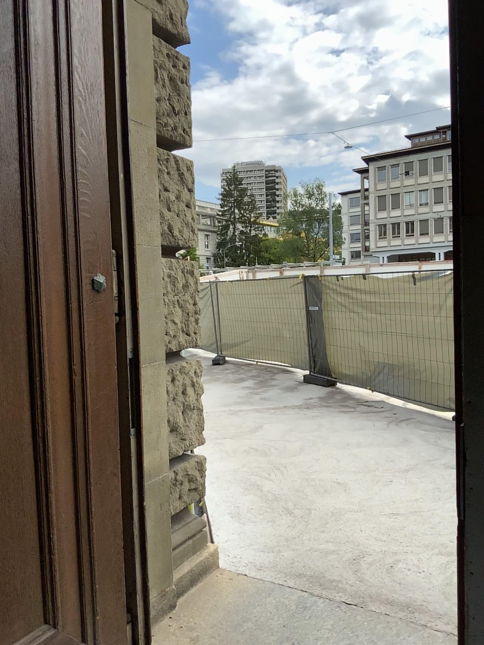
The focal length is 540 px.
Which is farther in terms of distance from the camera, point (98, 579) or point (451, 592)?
point (451, 592)

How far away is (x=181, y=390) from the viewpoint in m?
2.64

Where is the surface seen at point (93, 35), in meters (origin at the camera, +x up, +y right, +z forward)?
(0.94, -0.49, 1.76)

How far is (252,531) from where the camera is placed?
10.8ft

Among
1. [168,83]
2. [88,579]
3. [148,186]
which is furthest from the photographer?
[168,83]

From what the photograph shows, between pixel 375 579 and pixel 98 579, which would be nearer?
pixel 98 579

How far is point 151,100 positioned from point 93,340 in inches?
47.0

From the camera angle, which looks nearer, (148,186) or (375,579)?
(148,186)

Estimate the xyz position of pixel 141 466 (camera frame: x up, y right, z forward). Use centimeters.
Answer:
(-55, -39, 203)

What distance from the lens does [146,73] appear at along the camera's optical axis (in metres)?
2.31

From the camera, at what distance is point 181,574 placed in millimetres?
2592

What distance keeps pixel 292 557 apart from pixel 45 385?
6.45 ft

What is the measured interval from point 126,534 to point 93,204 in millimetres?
1154

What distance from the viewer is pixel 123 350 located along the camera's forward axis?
1.94 m

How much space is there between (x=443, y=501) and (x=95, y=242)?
3.11 m

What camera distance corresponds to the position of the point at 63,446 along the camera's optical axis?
5.36 ft

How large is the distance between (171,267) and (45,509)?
1.25 meters

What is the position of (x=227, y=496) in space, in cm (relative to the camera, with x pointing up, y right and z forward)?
(-129, -12, 395)

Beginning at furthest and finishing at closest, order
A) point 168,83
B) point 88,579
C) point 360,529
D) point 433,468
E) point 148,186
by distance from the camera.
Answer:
1. point 433,468
2. point 360,529
3. point 168,83
4. point 148,186
5. point 88,579

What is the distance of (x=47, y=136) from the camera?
1590mm

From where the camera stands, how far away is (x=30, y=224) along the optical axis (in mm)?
1519

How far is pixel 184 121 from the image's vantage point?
2.61m

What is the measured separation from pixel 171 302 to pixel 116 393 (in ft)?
2.41
